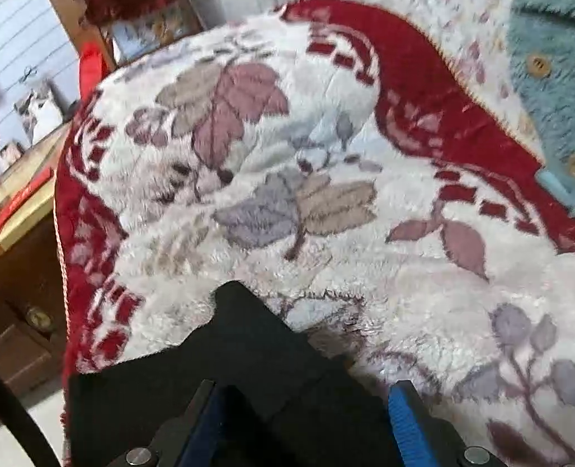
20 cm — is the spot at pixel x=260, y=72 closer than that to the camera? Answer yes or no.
No
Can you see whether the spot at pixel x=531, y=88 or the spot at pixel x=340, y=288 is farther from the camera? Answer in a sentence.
I think the spot at pixel x=531, y=88.
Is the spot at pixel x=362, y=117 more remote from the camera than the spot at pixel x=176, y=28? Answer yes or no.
No
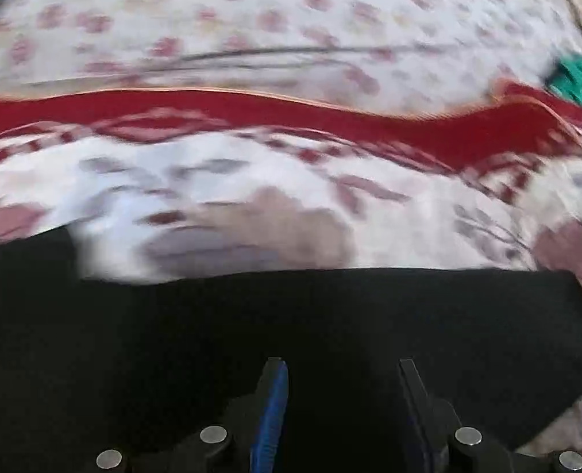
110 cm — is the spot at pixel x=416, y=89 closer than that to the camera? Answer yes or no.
Yes
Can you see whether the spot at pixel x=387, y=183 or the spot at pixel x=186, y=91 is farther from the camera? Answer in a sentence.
I think the spot at pixel x=186, y=91.
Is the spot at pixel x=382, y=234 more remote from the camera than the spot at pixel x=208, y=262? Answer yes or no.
Yes
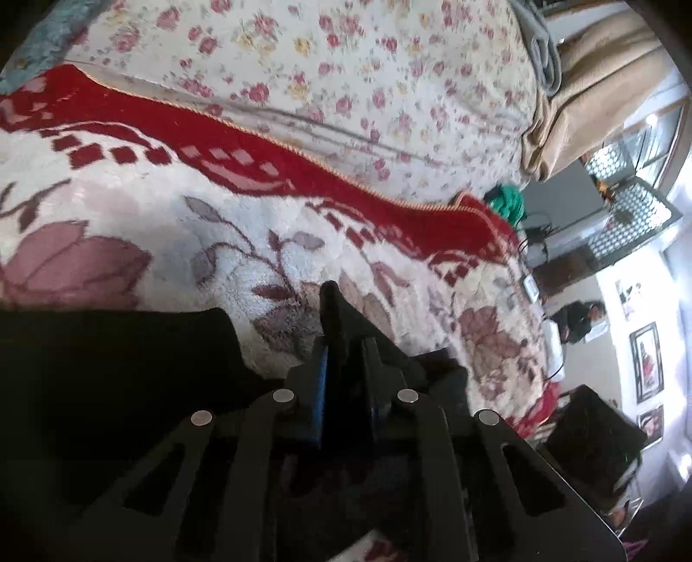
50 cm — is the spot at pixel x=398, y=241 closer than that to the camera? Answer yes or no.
Yes
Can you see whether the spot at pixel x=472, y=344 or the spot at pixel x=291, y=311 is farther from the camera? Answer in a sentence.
I think the spot at pixel x=472, y=344.
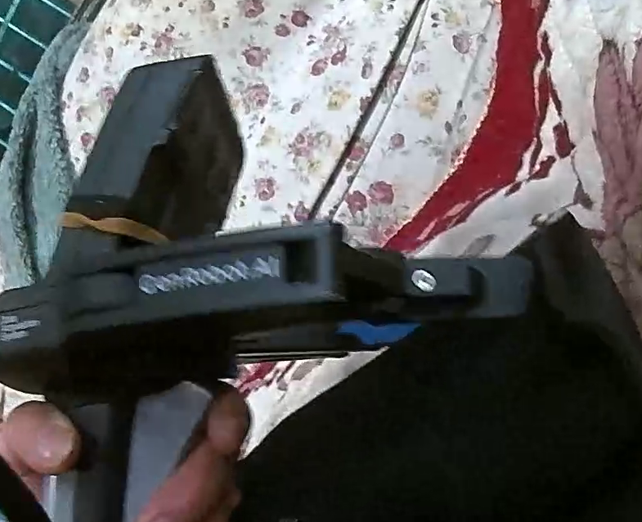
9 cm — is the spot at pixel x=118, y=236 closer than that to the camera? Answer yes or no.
No
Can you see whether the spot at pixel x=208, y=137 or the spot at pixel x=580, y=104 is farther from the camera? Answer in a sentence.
I think the spot at pixel x=580, y=104.
